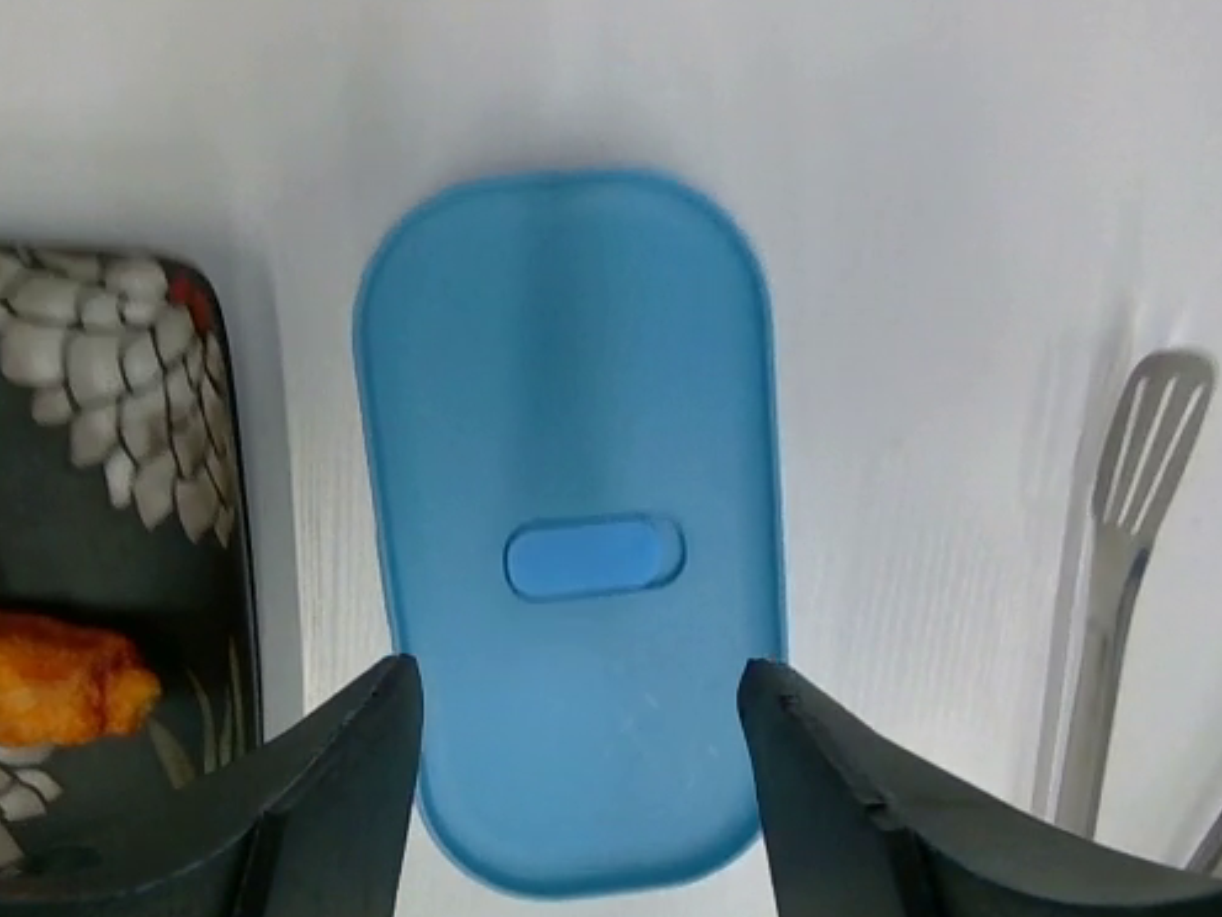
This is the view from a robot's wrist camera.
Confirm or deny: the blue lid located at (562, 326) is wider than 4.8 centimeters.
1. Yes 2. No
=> 1.
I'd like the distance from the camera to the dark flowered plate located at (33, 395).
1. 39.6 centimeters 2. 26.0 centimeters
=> 2.
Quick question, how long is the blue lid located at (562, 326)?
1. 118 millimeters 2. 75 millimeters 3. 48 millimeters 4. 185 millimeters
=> 4.
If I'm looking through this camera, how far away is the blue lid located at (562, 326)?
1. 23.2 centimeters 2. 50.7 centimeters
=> 1.
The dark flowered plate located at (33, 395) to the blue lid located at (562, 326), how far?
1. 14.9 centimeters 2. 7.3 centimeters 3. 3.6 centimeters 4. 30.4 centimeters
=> 1.
